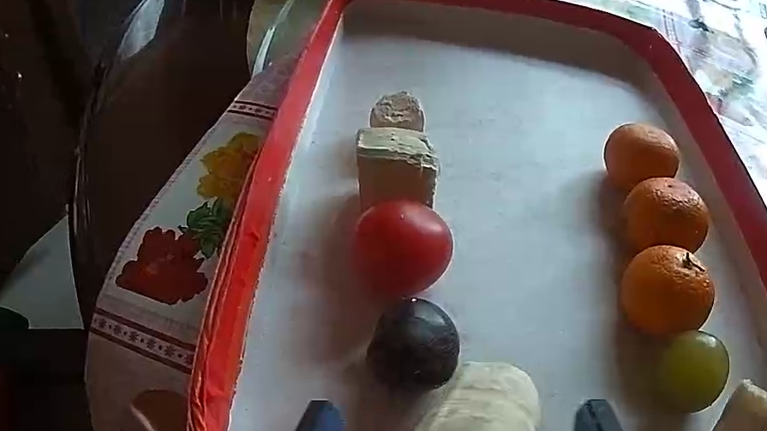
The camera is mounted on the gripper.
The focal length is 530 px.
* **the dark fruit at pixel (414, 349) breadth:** 2.5 centimeters.
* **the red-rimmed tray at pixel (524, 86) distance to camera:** 27.7 centimeters.
